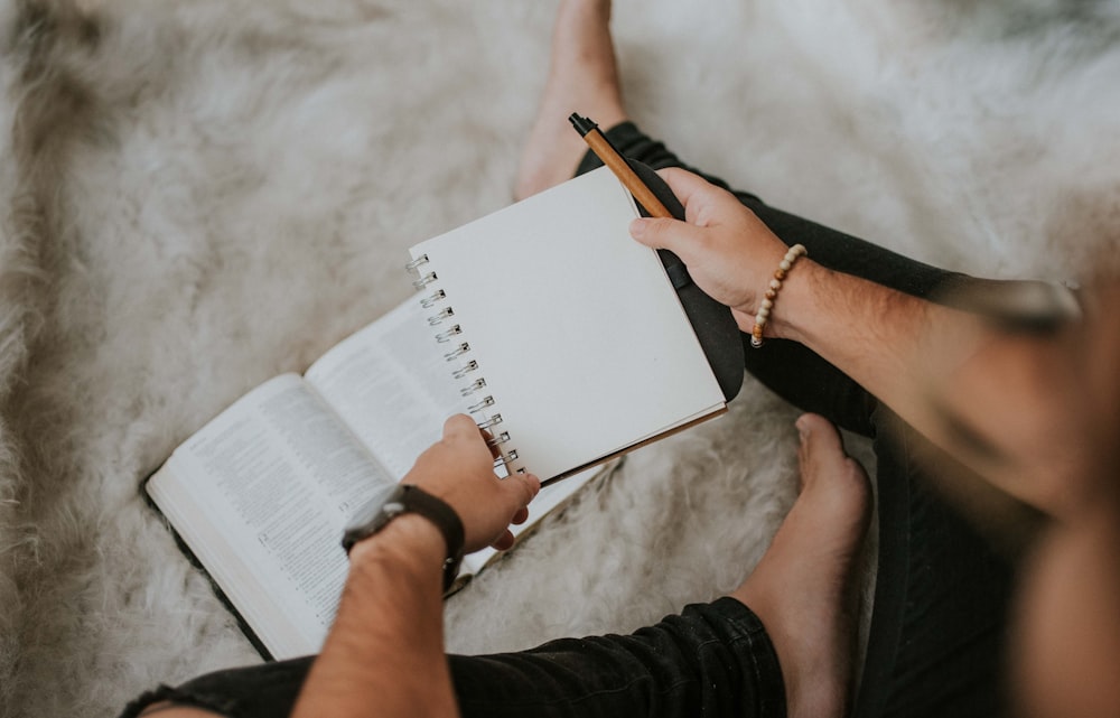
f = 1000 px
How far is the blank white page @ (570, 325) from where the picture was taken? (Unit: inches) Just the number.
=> 25.4
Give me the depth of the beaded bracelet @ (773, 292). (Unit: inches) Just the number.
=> 25.5
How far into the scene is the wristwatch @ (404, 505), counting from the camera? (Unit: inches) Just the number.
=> 21.6
